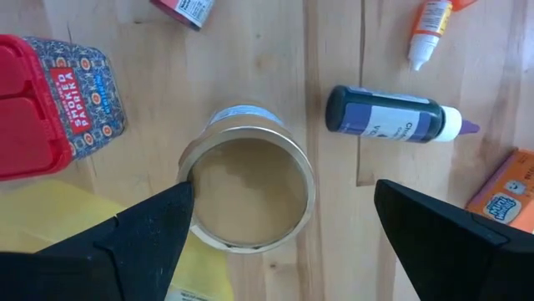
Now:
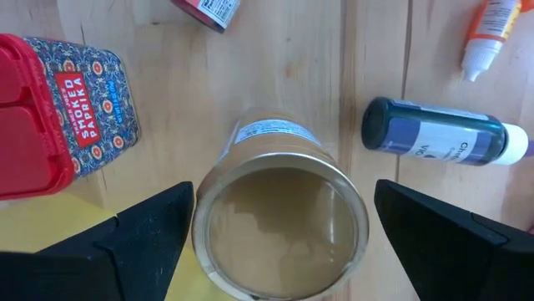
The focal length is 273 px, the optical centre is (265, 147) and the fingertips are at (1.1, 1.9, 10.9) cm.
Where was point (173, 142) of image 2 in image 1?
[158, 131]
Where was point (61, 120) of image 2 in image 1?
[58, 110]
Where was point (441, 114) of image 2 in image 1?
[389, 98]
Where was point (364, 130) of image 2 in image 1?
[327, 115]
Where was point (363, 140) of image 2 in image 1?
[326, 123]
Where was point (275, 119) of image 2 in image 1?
[245, 105]
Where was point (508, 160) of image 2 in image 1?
[447, 137]
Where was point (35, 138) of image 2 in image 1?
[37, 124]
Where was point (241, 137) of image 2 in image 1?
[216, 119]
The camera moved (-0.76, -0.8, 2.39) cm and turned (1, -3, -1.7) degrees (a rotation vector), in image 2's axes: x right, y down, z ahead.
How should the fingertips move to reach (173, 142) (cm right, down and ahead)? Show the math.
Same point in image 1: (158, 131)
Lens distortion: small
Without the rotation = (158, 131) rotated by (-1, 3, 1.7) degrees = (175, 133)
Shift in y = 133 - 142 = -9 px, too small to triangulate
Depth by eye ~ 19.2 cm
Right of the camera = (x - centre x) * depth / focal length = (173 - 265) * 19.2 / 273 = -6.5 cm
Down from the camera = (y - centre y) * depth / focal length = (142 - 147) * 19.2 / 273 = -0.4 cm
Offset = (right, down, depth) - fingertips = (-6.5, -0.4, 19.2) - (1.1, 1.9, 10.9) = (-7.6, -2.3, 8.3) cm
Would the fingertips close on that exact spot? no
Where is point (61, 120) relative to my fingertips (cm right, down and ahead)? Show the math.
Same point in image 1: (58, 110)
Lens distortion: small
Without the rotation = (58, 110) rotated by (-1, 3, 1.7) degrees = (81, 110)
Shift in x = 81 - 61 = 20 px
Pixels from centre = 81 - 265 = -184 px
Depth = (focal length * move right - pixels from centre * move ahead) / shift = (273 * (-0.76) - (-184) * 2.39) / 20 = (-207.48 - (-439.76)) / 20 = 232.28 / 20 = 11.6 cm
Right of the camera ~ -8.8 cm
Down from the camera ~ -1.2 cm
Offset = (right, down, depth) - fingertips = (-8.8, -1.2, 11.6) - (1.1, 1.9, 10.9) = (-9.9, -3.1, 0.7) cm
Would the fingertips close on that exact spot? no
